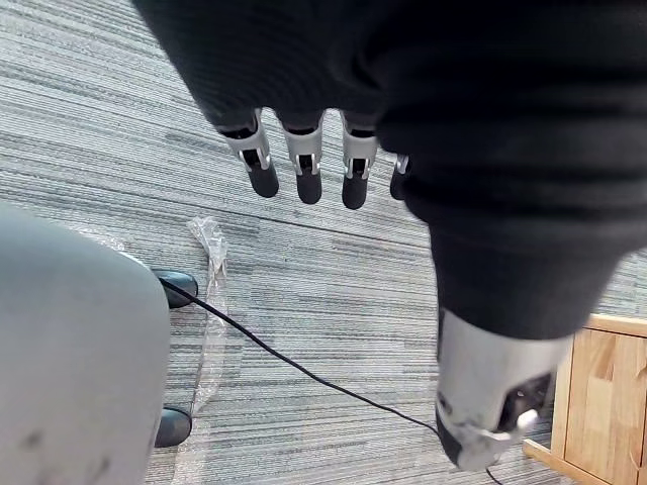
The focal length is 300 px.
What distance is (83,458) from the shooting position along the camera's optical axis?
123 millimetres

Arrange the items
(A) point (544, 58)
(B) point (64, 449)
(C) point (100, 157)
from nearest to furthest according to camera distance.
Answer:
1. (A) point (544, 58)
2. (B) point (64, 449)
3. (C) point (100, 157)

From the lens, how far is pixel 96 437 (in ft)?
0.431

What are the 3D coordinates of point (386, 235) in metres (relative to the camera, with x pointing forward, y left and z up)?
(0.683, -0.125, 0.034)

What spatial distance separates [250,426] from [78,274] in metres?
0.567

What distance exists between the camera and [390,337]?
27.05 inches

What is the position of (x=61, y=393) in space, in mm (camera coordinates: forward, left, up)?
(116, 103, -54)

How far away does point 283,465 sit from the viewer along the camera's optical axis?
60.0 cm

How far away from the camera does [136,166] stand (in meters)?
0.532

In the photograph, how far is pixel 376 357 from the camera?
0.676 m

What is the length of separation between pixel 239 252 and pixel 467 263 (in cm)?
56.9

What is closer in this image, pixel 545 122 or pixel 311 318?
pixel 545 122

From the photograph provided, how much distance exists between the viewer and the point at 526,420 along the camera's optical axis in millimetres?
56

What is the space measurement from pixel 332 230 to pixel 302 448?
17.41 inches

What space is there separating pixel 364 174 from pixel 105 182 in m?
0.531

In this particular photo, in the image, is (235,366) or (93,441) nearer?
(93,441)

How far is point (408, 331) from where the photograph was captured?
2.294ft

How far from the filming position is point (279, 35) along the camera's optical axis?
43 millimetres

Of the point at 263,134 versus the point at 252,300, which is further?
the point at 252,300

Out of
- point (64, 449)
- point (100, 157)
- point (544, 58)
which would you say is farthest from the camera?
point (100, 157)

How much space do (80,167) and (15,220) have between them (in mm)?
524

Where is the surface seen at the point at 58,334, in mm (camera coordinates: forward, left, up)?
(117, 104, -32)
